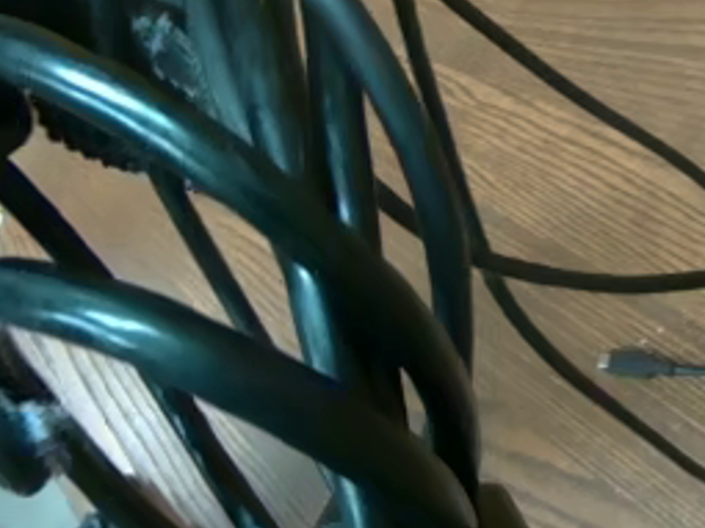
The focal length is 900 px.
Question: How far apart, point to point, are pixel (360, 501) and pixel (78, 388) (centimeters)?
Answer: 73.6cm

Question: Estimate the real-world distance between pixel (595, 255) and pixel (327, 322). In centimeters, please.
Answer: 42.5cm

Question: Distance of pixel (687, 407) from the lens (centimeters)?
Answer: 42.0cm

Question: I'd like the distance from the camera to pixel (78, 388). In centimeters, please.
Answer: 77.4cm

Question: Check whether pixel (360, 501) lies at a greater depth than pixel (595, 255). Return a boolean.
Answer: False

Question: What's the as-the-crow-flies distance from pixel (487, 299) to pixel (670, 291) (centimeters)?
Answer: 11.2cm

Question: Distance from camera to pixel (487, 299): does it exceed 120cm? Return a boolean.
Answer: False

